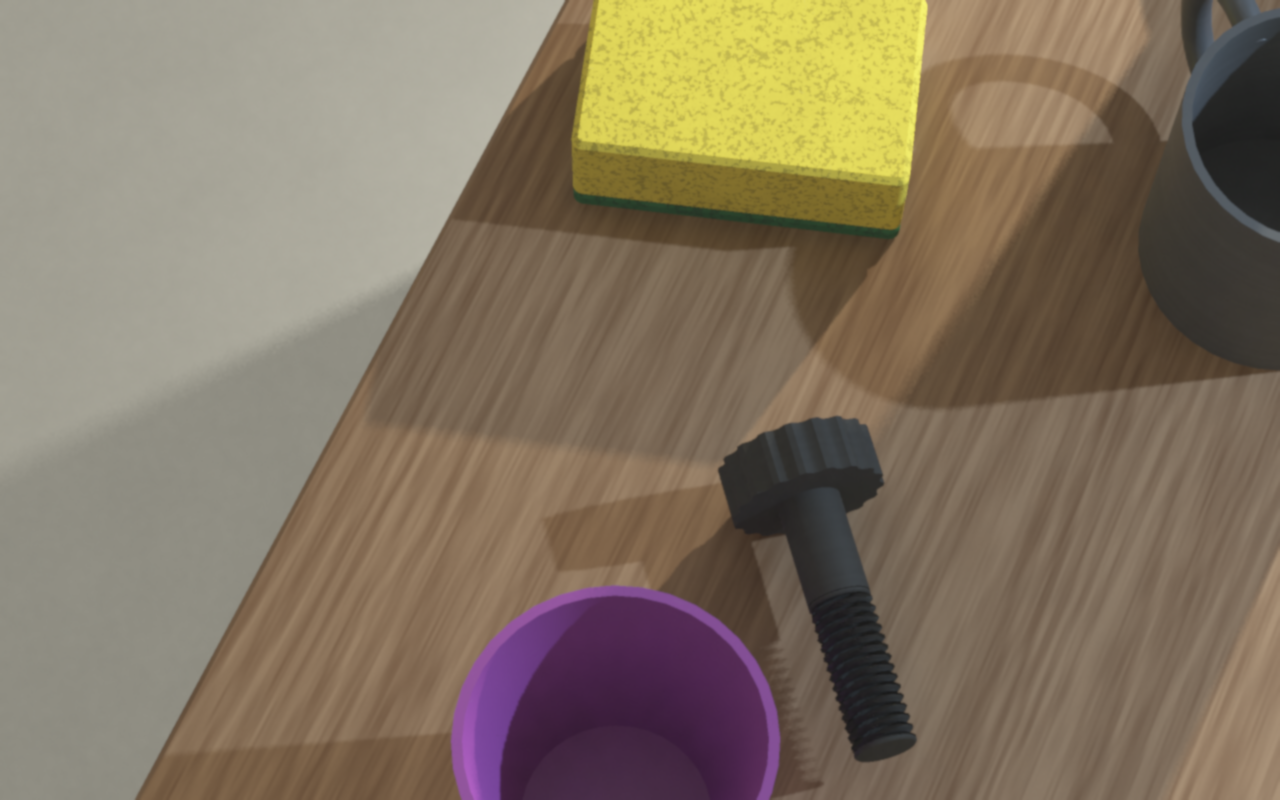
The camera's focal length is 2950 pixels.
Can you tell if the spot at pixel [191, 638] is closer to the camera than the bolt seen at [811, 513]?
nope

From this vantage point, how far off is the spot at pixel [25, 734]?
1796 mm

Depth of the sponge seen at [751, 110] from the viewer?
932 mm

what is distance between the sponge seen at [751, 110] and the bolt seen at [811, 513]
136 mm

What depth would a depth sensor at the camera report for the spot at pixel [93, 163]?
1956 mm

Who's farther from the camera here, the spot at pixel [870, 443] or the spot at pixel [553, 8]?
the spot at pixel [553, 8]

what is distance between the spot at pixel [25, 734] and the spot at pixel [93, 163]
394 mm

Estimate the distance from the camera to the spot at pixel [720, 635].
818 mm

